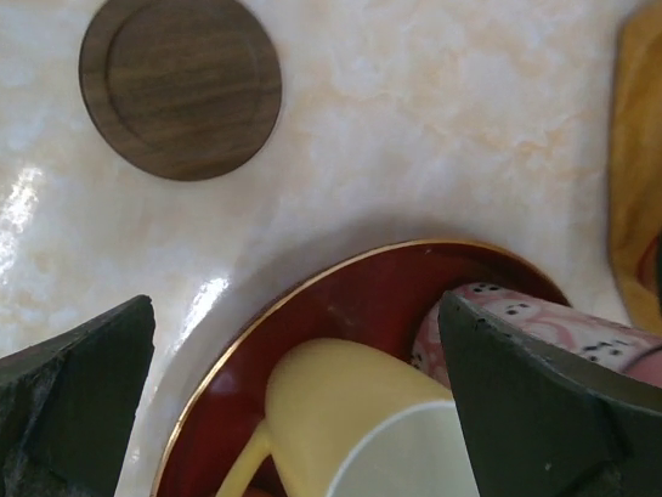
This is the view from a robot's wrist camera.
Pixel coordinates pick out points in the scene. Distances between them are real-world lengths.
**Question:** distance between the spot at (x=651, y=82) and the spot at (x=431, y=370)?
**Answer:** 0.244 m

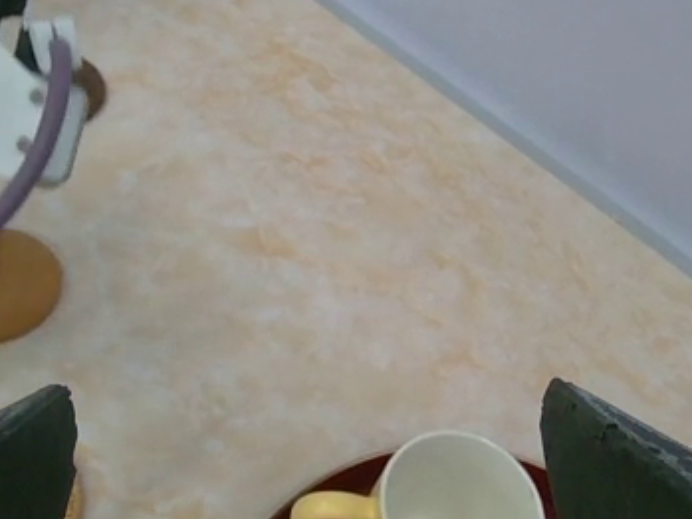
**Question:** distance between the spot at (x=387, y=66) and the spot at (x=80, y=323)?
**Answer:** 0.378 m

